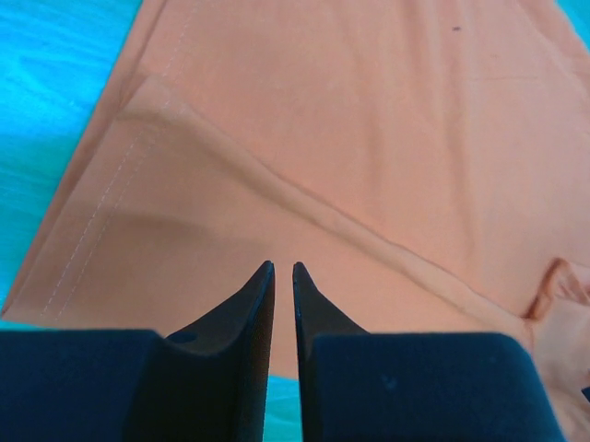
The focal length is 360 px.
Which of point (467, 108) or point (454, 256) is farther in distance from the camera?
point (454, 256)

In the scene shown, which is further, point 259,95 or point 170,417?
point 259,95

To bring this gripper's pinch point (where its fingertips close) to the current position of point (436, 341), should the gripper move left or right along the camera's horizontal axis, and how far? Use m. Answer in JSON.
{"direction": "right", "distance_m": 0.019}

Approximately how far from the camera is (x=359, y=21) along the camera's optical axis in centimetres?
20.5

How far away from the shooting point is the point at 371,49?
21.2 centimetres

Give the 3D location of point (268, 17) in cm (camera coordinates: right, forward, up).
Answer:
(-1.4, 18.0, 10.5)

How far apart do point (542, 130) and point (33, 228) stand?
372mm

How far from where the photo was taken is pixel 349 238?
231 millimetres

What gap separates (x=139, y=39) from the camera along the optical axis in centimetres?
15.6

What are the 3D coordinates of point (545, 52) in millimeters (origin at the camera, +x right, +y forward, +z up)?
(202, 291, 141)

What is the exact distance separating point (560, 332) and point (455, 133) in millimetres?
295

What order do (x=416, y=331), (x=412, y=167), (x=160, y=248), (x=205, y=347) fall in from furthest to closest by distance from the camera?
(x=416, y=331) > (x=412, y=167) > (x=160, y=248) > (x=205, y=347)

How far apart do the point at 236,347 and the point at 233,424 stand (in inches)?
0.59

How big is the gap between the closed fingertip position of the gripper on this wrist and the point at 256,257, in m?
0.056

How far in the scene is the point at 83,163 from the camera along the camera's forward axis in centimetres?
15.5

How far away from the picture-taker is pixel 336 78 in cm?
20.5

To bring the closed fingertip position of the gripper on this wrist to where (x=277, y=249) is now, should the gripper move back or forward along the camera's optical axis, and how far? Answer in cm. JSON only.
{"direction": "forward", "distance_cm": 5.9}

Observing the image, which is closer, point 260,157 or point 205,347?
point 205,347

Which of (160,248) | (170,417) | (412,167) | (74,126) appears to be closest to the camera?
(170,417)

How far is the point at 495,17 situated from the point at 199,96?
225mm

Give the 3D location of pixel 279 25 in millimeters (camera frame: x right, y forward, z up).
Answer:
(-9, 183, 103)

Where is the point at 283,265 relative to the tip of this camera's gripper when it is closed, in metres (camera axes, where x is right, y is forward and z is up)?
(-0.002, 0.063, -0.005)

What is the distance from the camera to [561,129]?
0.324m

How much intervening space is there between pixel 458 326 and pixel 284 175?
0.697 ft

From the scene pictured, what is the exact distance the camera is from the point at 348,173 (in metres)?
0.221

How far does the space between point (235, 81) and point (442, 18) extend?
0.151m

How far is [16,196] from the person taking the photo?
146 millimetres
